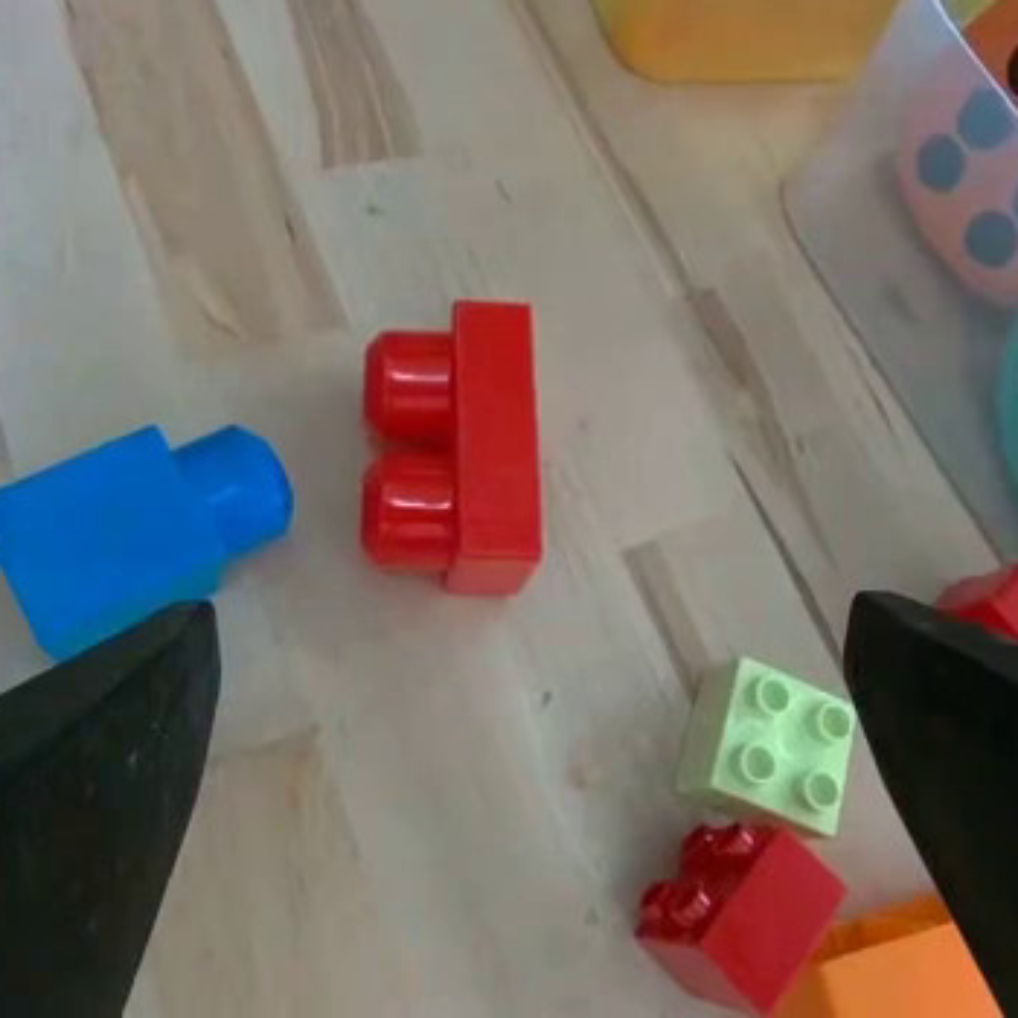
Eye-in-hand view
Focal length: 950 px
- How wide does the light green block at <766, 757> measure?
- 35 mm
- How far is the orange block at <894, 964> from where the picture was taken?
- 190 mm
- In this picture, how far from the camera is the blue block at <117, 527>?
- 183 mm
